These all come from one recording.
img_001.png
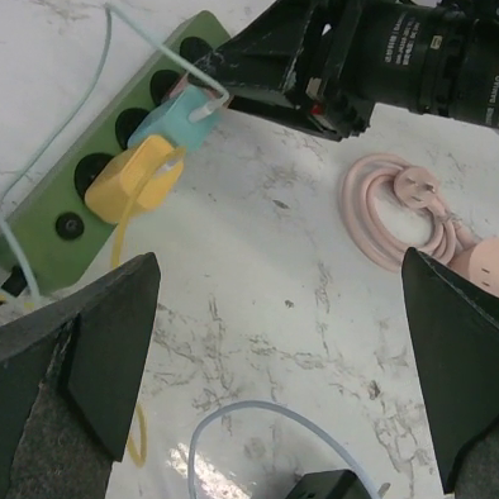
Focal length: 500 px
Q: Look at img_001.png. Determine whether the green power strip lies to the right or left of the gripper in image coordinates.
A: left
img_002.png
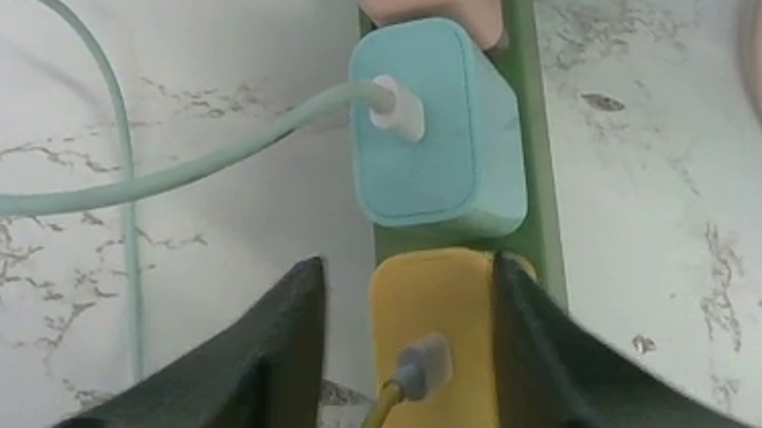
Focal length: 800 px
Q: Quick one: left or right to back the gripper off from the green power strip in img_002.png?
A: left
